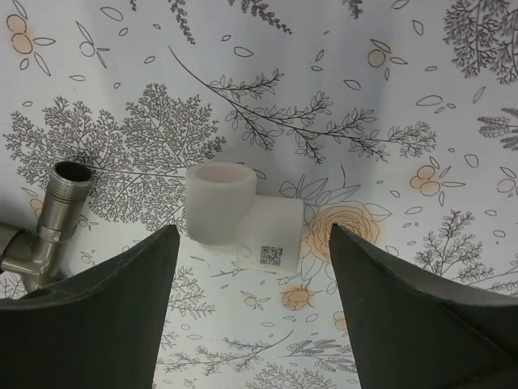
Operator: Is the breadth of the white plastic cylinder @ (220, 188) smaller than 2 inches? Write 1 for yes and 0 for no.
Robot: 1
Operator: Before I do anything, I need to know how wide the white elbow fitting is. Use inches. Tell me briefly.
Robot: Looks like 2.2 inches.
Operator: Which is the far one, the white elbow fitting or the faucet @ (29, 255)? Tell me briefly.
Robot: The faucet is deeper.
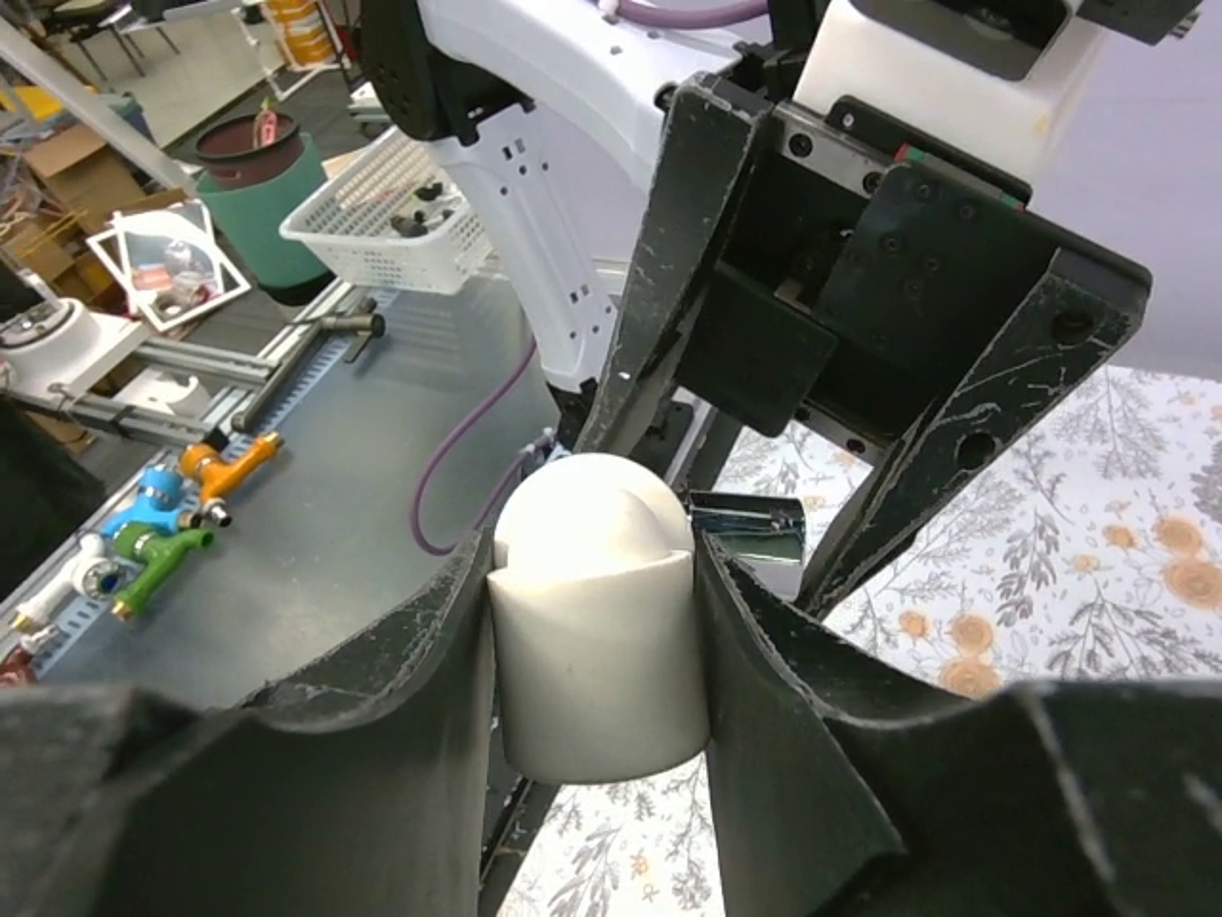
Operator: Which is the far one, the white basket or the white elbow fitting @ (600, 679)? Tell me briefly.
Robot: The white basket is deeper.
